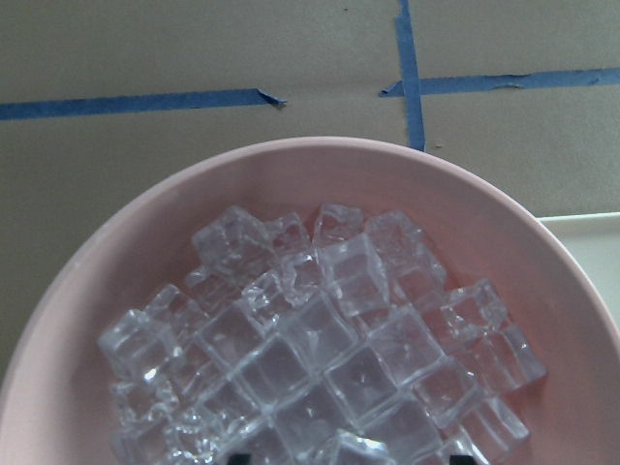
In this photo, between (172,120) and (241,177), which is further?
(172,120)

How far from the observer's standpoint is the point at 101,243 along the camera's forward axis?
143 mm

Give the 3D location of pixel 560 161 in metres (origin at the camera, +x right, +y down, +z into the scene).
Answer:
(0.146, -0.041, 0.262)

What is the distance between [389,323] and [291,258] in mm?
47

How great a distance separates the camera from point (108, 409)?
0.587 ft

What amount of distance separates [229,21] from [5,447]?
23.6 cm

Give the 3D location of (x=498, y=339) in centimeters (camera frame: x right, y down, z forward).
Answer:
(7.6, 4.4, 18.1)

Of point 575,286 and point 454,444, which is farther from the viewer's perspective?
point 454,444

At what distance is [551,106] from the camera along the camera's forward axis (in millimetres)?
267

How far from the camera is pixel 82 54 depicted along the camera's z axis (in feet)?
0.851

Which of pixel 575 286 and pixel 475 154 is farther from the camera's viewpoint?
pixel 475 154

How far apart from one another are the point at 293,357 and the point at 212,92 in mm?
163

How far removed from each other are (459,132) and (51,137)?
9.16 inches

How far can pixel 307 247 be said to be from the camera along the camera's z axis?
0.188m

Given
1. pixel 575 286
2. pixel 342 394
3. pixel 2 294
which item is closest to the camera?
pixel 575 286

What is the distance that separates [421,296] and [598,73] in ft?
0.651

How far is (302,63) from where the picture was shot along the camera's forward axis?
264mm

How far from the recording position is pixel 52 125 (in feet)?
0.827

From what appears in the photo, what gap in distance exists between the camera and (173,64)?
261mm

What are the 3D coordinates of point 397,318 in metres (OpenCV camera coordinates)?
(0.034, 0.034, 0.175)

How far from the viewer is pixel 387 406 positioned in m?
0.171

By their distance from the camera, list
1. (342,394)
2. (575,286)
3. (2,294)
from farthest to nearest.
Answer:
(2,294), (342,394), (575,286)

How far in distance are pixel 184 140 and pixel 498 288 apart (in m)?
0.180
